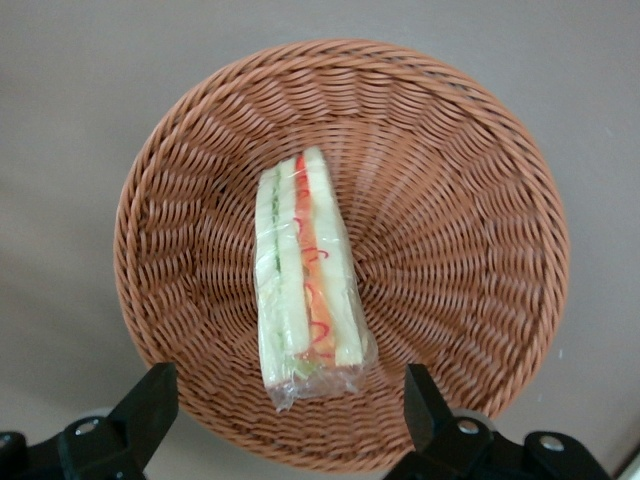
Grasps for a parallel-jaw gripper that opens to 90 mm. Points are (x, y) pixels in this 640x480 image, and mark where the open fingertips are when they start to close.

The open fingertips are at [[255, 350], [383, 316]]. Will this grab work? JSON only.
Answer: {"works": true}

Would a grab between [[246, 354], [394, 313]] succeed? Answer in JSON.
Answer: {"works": true}

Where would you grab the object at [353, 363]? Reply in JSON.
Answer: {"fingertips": [[237, 346], [393, 298]]}

